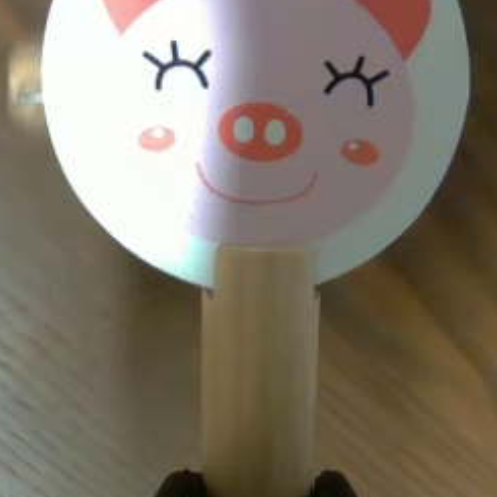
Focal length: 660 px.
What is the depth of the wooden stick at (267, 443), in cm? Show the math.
Physical span ≈ 1.4 cm
Edge pixels: (203, 443), (311, 443)
Apparent span = 311 - 203 = 108 px
Distance from the camera = focal length × physical span / apparent span = 660 × 1.4 / 108 = 8.6 cm
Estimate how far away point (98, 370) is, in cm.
14.3
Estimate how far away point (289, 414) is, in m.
0.083
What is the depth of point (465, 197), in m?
0.156
